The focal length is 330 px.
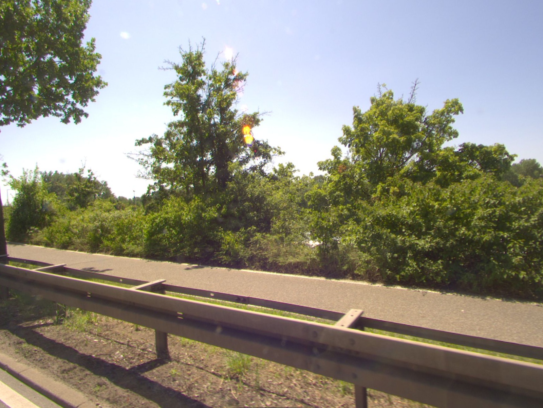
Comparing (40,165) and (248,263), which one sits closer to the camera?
(248,263)

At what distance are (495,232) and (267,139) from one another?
7.42 m

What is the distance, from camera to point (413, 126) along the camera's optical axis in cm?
768

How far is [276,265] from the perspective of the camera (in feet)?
22.4

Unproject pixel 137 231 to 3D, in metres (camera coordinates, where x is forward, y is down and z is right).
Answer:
(10.06, 0.79, -4.08)

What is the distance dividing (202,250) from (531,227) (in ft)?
20.8

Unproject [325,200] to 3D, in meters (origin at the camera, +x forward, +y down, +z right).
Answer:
(8.63, -0.09, 1.39)

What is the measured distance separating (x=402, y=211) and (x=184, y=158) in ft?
22.0

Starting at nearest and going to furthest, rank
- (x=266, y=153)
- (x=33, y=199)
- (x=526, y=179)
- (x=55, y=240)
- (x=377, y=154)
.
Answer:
(x=526, y=179)
(x=377, y=154)
(x=266, y=153)
(x=55, y=240)
(x=33, y=199)

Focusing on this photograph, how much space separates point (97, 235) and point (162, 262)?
4.12m

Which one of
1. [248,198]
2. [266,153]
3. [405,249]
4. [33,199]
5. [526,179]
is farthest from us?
[33,199]

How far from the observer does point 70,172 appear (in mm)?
22348

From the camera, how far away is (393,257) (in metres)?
5.55

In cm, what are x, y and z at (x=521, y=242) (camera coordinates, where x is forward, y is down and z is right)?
(482, 53, 359)

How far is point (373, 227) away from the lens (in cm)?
604

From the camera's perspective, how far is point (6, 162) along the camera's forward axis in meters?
16.0

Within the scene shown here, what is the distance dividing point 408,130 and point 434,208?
102 inches

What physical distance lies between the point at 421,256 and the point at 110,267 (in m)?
6.81

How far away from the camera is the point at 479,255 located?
17.8 feet

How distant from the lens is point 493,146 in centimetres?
761

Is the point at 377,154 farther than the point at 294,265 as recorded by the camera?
Yes

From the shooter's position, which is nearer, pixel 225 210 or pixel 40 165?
pixel 225 210

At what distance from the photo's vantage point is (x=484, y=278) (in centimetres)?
515
